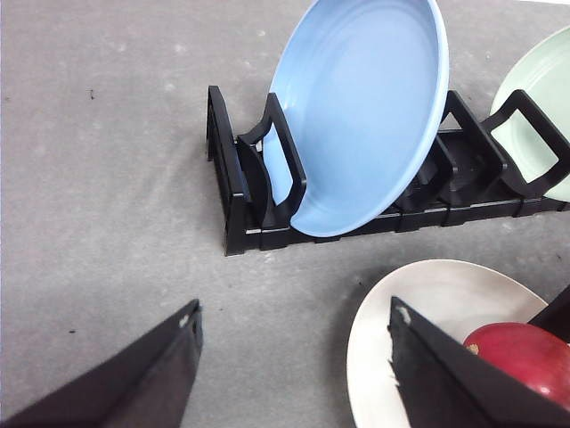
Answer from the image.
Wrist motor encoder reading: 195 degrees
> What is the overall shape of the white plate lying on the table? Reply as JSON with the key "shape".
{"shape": "round"}
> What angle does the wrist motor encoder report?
195 degrees
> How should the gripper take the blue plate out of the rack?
Grip the rim gently and lift upwards
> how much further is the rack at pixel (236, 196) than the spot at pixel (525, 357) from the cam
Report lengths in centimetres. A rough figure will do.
Estimated 5 cm.
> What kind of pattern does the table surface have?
Mottled, with small dark specks
